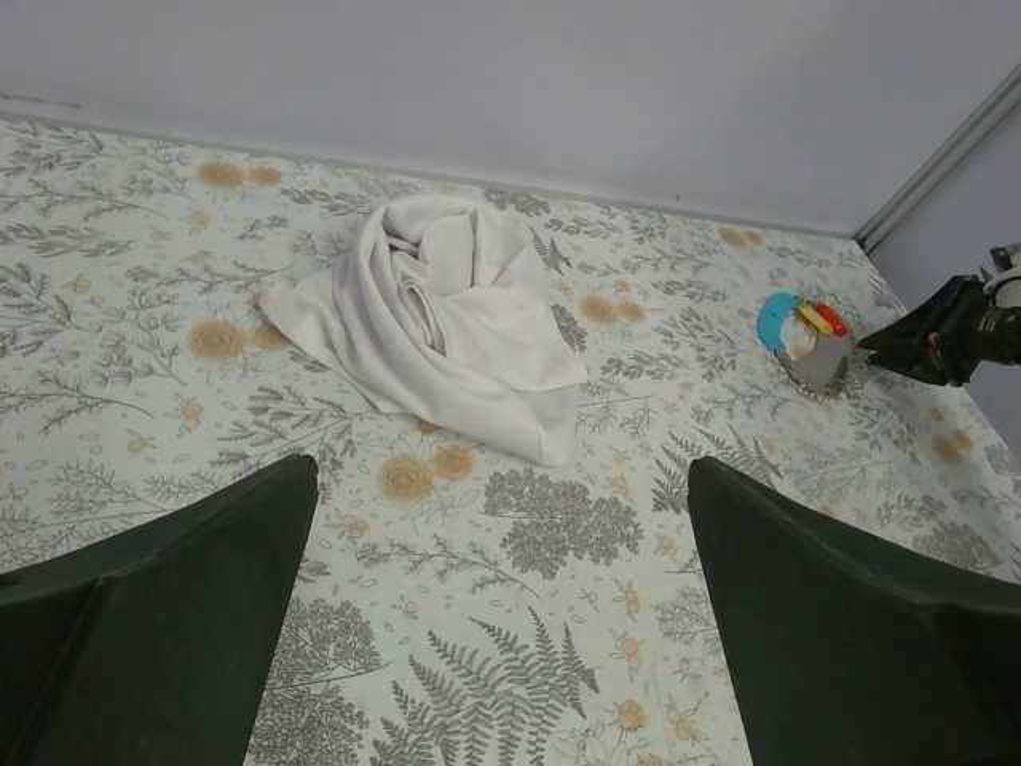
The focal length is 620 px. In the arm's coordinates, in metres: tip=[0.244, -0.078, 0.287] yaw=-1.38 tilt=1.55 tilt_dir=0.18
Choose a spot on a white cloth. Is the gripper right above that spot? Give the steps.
White cloth: pixel (431, 315)
Where the gripper would land: (360, 709)
Offset right in the image ≈ 0.007 m
Offset up in the image ≈ 0.256 m
Image right, in the arm's axes = (cos(yaw), sin(yaw)) = (cos(-1.38), sin(-1.38)) = (0.190, -0.982)
Image up, in the arm's axes = (-sin(yaw), cos(yaw)) = (0.982, 0.190)
Move = offset right · image right + offset up · image up = 0.007 · (0.190, -0.982) + 0.256 · (0.982, 0.190) = (0.253, 0.042) m
Target = tip + move = (0.244, -0.078) + (0.253, 0.042) = (0.497, -0.036) m
Distance to move = √(0.253² + 0.042²) = 0.256 m
Lined up (within 0.02 m)? 0.256 ≥ 0.02, so no
